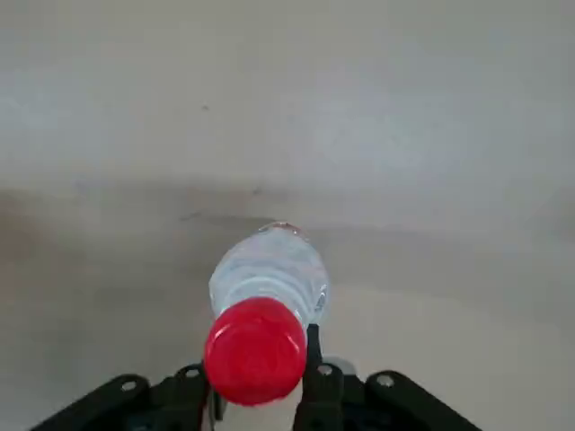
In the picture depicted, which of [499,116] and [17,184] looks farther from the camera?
[17,184]

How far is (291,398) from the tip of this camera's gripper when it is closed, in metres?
0.294

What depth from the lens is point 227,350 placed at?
11.4 centimetres

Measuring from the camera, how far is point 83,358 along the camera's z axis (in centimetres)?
40.9

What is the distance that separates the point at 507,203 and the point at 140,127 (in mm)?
389

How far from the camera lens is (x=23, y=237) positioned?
0.389 m

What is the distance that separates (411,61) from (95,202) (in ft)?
1.183

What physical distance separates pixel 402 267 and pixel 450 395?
16.3 cm

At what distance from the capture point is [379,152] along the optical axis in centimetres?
35.5

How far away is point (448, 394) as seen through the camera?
39.2 cm

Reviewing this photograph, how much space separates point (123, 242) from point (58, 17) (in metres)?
0.239

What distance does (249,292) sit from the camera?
0.146 m

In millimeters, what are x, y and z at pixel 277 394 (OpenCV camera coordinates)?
(-4, 59, 115)

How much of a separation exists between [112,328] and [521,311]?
458 millimetres

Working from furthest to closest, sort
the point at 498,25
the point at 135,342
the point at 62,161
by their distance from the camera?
1. the point at 135,342
2. the point at 62,161
3. the point at 498,25

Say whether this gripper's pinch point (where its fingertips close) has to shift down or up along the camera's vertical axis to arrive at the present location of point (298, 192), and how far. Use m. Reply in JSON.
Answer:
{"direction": "up", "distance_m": 0.080}

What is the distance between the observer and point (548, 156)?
0.347 m

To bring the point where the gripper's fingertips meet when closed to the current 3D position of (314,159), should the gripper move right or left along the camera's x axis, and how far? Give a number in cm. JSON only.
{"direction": "right", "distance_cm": 3.5}

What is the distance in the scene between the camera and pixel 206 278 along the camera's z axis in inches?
15.18

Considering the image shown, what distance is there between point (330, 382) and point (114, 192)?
1.141 ft

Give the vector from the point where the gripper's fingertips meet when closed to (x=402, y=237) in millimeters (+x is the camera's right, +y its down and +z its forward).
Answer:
(129, -33, 212)

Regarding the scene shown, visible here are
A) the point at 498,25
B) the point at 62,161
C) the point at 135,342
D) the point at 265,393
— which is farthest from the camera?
the point at 135,342

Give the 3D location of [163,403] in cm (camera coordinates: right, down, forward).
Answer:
(-3.5, 5.2, 9.7)

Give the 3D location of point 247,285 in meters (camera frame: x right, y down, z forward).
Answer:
(-0.018, 0.030, 0.153)

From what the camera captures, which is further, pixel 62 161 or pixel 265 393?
pixel 62 161

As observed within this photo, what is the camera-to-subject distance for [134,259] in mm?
386

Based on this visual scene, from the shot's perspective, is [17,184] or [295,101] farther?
[17,184]
